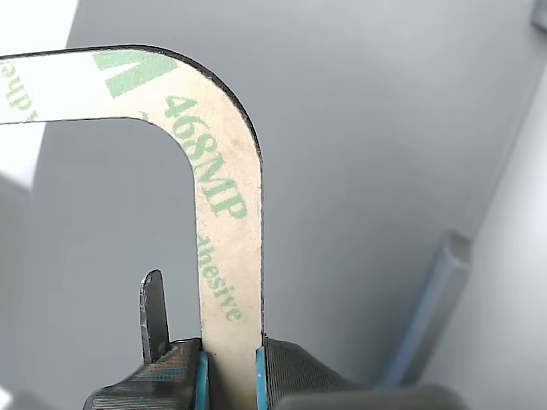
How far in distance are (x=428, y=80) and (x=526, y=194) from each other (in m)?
0.072

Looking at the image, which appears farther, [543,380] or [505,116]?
[543,380]

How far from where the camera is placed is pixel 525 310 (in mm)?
234

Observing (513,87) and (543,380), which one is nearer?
(513,87)

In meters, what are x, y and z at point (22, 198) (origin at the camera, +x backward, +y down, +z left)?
(-0.225, -0.003, 0.087)

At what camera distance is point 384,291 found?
19.5cm

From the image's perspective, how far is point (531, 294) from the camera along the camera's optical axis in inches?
9.13

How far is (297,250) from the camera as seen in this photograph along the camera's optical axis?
20.0 cm

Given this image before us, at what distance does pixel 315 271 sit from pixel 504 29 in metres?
0.088

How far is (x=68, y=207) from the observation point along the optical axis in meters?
0.221

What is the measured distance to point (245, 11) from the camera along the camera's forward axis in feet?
0.615

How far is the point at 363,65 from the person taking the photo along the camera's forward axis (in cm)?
18.2

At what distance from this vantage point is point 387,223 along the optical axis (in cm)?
19.0

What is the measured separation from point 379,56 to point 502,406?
5.86 inches

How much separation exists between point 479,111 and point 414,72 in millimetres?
20

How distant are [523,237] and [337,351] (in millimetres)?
80

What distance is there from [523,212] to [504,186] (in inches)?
0.46

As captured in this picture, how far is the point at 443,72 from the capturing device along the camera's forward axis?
0.578 feet

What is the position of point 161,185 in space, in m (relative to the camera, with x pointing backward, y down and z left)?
(-0.207, -0.006, 0.034)

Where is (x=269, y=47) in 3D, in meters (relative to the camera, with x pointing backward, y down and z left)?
(-0.188, -0.044, 0.001)
